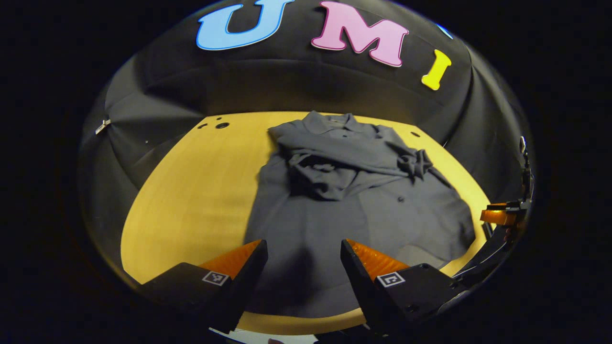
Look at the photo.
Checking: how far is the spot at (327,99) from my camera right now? ~55.0 cm
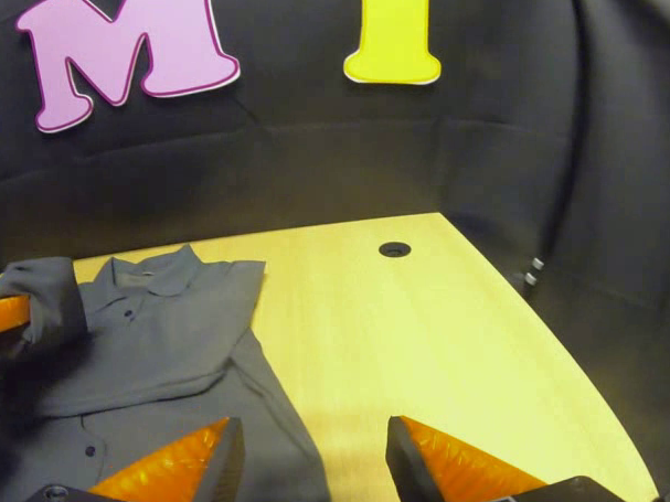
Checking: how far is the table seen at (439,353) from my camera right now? ~34.7 cm
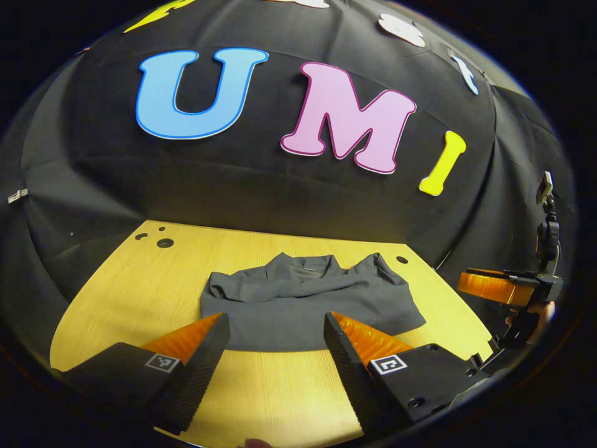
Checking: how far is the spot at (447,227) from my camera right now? ~76.0 cm
